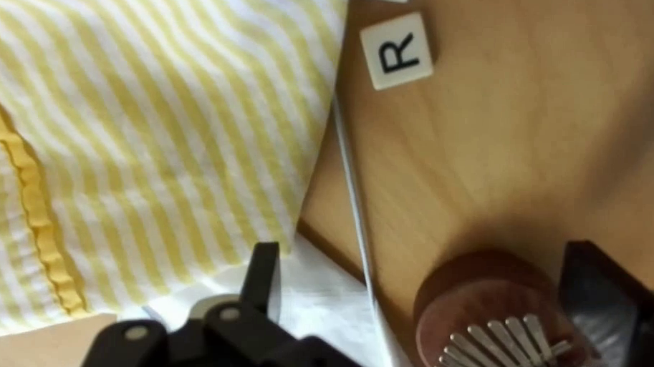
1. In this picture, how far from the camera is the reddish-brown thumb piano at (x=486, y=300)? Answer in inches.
Looks like 6.8 inches.
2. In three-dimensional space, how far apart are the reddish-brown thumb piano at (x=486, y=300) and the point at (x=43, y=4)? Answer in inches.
My estimate is 6.4 inches.
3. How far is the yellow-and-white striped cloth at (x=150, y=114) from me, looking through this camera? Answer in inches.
That's 6.5 inches.
